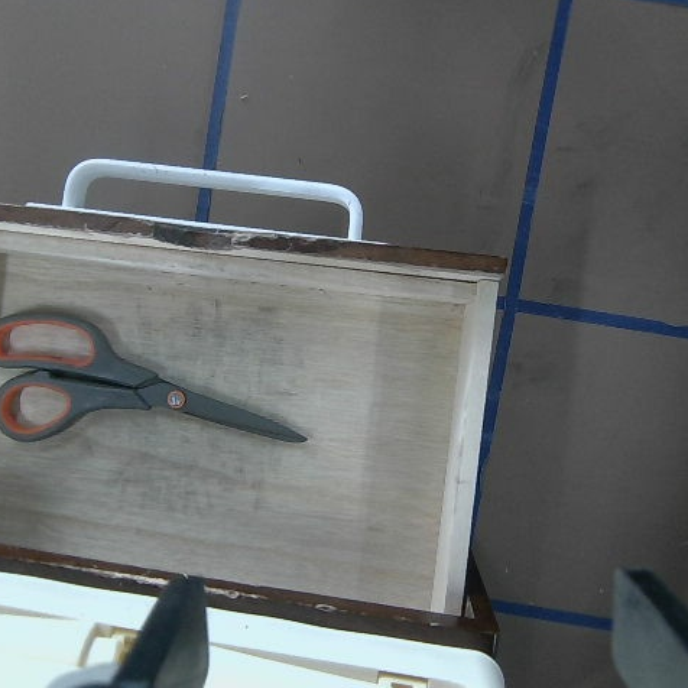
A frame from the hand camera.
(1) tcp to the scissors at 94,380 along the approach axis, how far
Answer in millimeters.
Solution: Close to 241 millimeters.
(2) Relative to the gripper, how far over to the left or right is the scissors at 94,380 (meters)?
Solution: 0.170 meters to the left, roughly.
